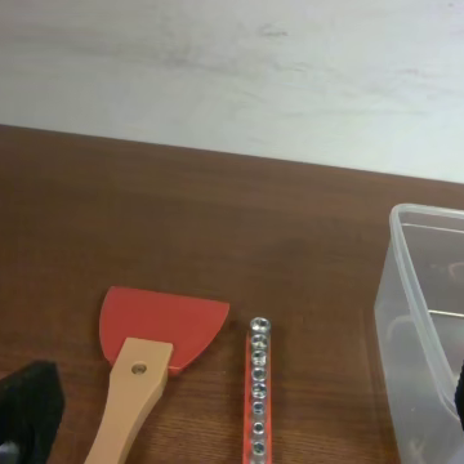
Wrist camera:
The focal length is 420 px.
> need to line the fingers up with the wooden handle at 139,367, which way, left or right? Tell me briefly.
Easy: left.
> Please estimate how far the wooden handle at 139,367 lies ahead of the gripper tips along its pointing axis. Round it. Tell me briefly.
Estimated 14 cm.
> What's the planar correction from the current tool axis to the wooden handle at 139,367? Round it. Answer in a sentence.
You'd move 8 cm left and 13 cm down.
